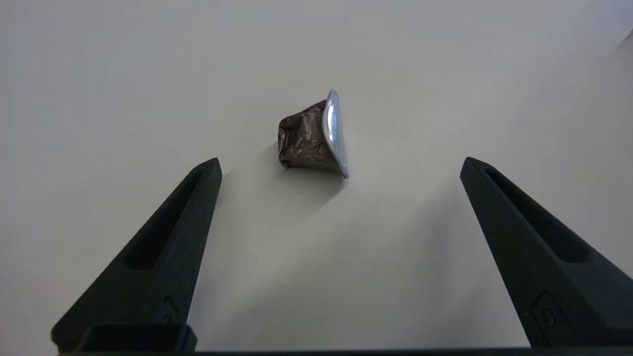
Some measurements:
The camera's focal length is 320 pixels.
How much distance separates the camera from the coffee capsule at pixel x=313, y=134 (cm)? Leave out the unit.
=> 13
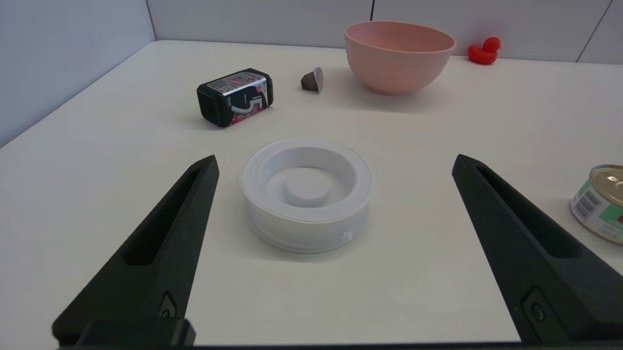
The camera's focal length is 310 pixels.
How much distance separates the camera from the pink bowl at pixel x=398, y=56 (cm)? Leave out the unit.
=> 37
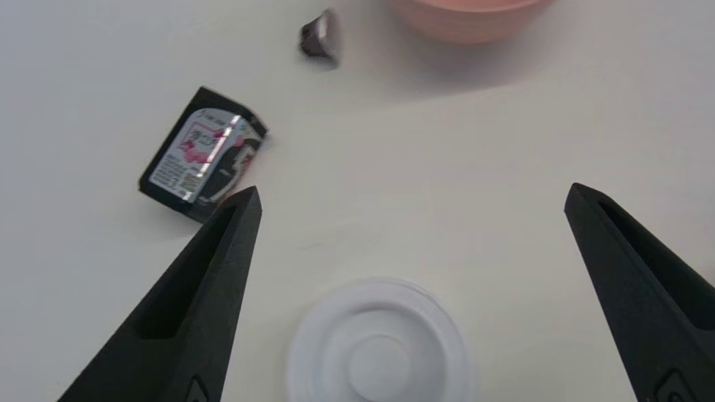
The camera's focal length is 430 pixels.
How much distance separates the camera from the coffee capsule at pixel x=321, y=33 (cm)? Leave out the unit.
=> 32
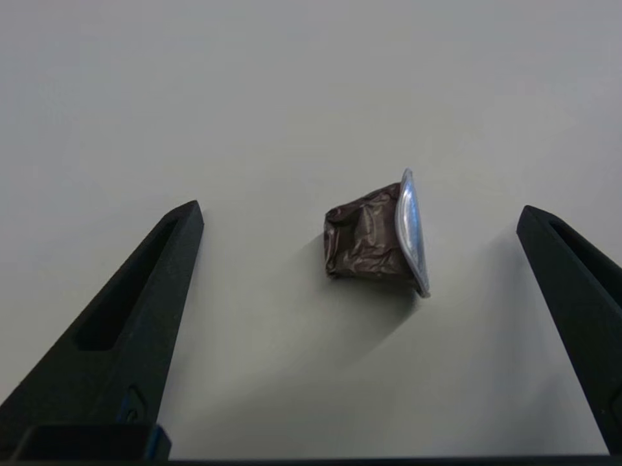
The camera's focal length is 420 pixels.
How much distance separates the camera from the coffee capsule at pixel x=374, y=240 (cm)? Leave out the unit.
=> 11
